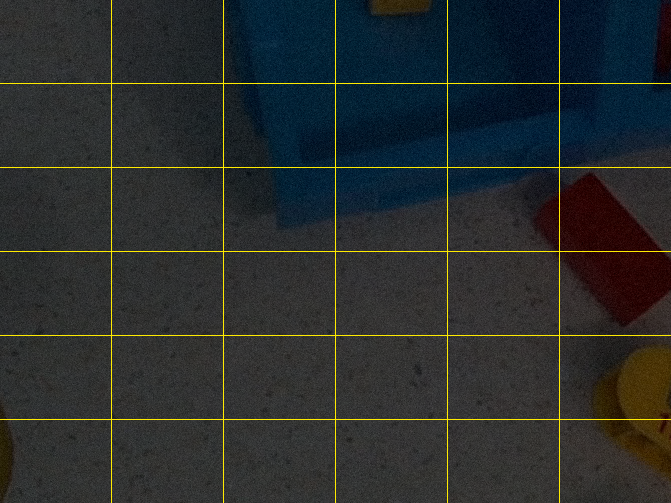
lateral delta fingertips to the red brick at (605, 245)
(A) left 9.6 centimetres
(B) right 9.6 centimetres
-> B
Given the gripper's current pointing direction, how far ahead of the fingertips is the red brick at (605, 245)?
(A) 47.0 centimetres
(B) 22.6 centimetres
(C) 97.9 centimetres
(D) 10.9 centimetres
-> B
